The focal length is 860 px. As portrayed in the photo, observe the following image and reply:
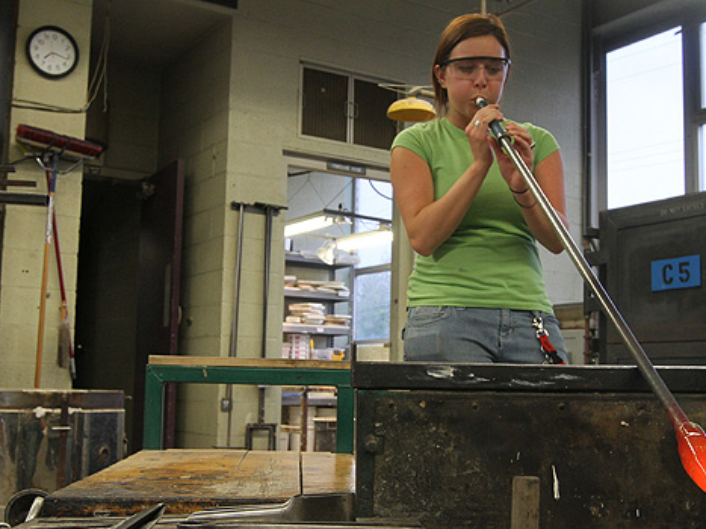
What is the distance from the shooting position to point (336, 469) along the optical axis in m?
1.47

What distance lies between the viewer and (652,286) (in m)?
4.17

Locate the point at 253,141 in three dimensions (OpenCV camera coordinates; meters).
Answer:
(-0.69, -0.86, 6.06)

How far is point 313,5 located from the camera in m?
6.37

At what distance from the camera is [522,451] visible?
97 cm

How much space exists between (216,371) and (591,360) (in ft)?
9.28

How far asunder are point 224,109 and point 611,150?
3383 mm

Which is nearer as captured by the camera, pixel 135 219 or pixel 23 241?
pixel 23 241

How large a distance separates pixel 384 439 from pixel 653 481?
319mm

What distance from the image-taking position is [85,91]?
5.60 m

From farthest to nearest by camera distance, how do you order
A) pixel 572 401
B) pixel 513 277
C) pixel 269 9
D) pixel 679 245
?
1. pixel 269 9
2. pixel 679 245
3. pixel 513 277
4. pixel 572 401

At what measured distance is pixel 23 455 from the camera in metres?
3.55

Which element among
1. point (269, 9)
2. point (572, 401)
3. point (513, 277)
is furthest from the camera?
point (269, 9)

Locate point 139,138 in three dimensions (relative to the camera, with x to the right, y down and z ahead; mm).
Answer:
(-1722, -1021, 7075)

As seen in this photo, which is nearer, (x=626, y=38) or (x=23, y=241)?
(x=23, y=241)

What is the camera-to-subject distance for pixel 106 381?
24.9ft

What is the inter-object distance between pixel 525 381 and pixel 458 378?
0.08 metres

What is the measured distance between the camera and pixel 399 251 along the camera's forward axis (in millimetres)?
6538

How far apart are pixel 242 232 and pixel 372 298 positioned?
4.35 m

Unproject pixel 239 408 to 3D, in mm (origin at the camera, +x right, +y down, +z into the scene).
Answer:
(-760, 970, 5846)

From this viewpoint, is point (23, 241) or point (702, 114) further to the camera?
point (702, 114)

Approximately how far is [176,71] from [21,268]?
95.0 inches

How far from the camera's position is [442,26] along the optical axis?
22.8 feet
